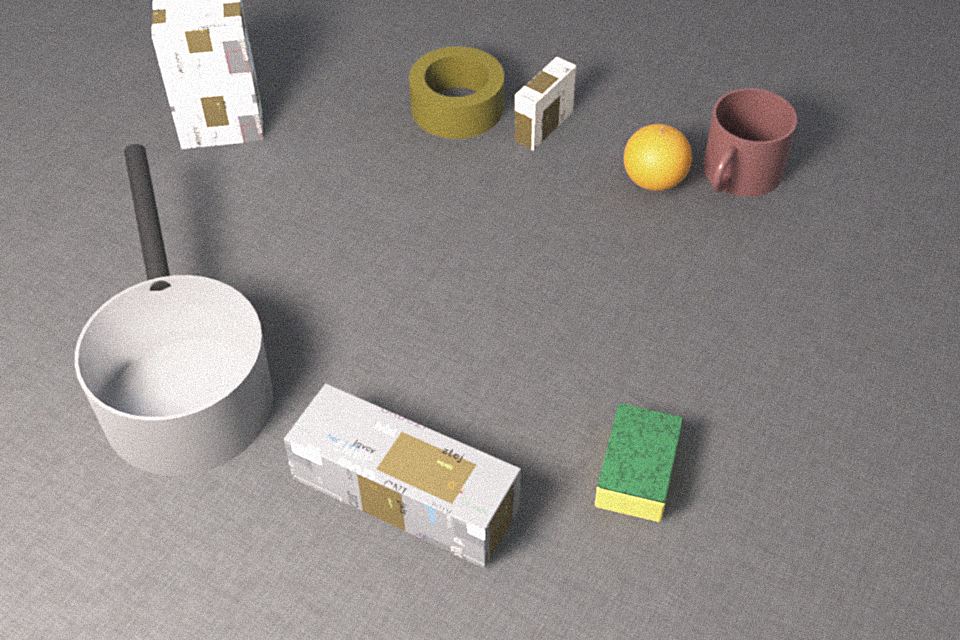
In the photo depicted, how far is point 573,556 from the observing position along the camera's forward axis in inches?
42.58

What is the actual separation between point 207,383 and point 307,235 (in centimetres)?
22.0

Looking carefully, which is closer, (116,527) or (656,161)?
(116,527)

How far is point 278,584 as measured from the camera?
1.066 metres

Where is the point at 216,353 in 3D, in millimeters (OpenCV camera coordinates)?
(-266, 34, 1226)

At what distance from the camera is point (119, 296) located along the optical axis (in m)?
1.156

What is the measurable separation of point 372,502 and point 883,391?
0.514 metres

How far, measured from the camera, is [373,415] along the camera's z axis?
1.098 m

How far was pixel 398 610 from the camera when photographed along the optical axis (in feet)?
3.443

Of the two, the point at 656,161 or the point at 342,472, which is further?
the point at 656,161

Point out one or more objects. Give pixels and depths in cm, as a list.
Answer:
- pot (174, 359): 122.1 cm

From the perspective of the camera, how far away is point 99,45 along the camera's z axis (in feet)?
5.087

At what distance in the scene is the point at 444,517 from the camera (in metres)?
1.041

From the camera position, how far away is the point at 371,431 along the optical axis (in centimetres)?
108.7

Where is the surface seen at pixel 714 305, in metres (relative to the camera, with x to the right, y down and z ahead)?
(0.245, -0.015, 1.267)

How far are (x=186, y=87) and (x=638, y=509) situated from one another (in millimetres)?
691

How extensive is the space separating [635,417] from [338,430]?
275mm

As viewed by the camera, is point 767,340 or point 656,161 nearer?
point 767,340
